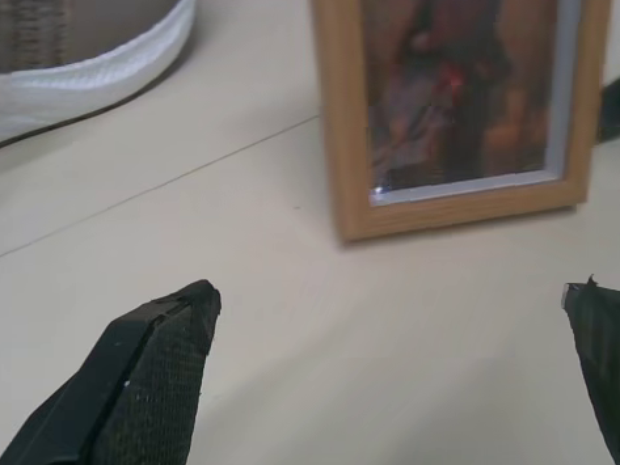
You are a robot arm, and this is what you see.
[request] Which is nearer in depth, the spot at pixel (323, 254) or the spot at pixel (237, 143)? Reply in plain English.
[reply] That would be the spot at pixel (323, 254).
[request] Which is nearer in depth, the spot at pixel (87, 20) or the spot at pixel (386, 12)? Reply in plain English.
[reply] That would be the spot at pixel (386, 12).
[request] Which is nearer in depth, the spot at pixel (33, 260) or the spot at pixel (337, 350)? Reply in plain English.
[reply] That would be the spot at pixel (337, 350).
[request] Along the viewing direction, how far away is the spot at pixel (438, 244)? Reply in plain English.
[reply] Somewhere near 22.0 cm.
[request] The spot at pixel (386, 12) to the spot at pixel (33, 260), how far? Reply in plain English.
[reply] Just about 19.1 cm.
[request] Judging from the image, how far is the spot at pixel (438, 244) from the spot at pixel (237, 143)? Reply in plain English.
[reply] They're about 13.3 cm apart.
